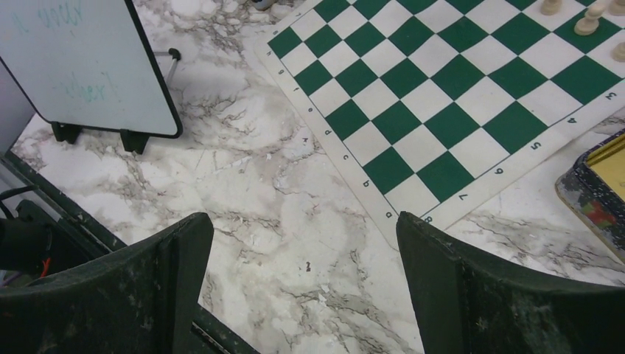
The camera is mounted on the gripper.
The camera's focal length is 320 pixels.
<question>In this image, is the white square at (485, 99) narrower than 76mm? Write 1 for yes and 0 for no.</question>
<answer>1</answer>
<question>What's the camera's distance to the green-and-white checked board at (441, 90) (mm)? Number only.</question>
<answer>321</answer>
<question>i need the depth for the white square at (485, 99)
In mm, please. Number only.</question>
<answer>303</answer>
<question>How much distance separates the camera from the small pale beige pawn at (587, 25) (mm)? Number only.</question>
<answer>287</answer>
